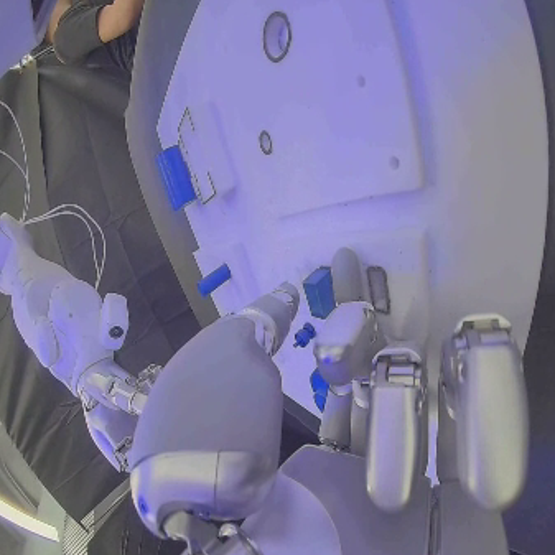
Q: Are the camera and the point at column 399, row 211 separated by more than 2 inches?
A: yes
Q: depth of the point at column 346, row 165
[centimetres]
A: 9.7 centimetres
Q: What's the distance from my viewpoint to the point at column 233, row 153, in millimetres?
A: 170 millimetres
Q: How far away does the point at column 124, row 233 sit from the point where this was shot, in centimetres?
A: 88.0 centimetres
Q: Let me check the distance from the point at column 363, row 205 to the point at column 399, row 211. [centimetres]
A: 2.0 centimetres
